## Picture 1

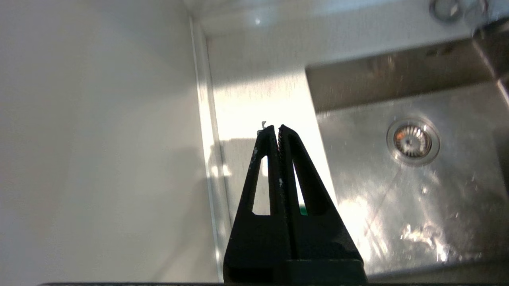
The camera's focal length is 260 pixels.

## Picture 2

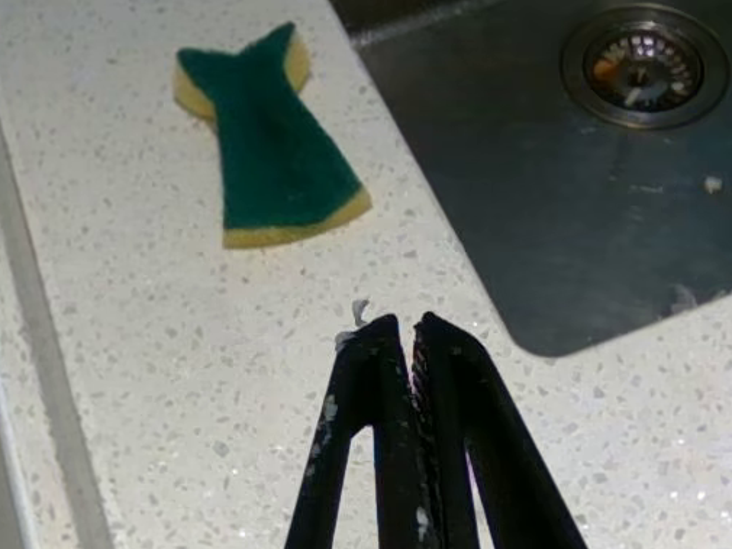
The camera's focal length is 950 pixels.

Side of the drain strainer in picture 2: right.
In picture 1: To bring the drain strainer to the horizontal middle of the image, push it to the left.
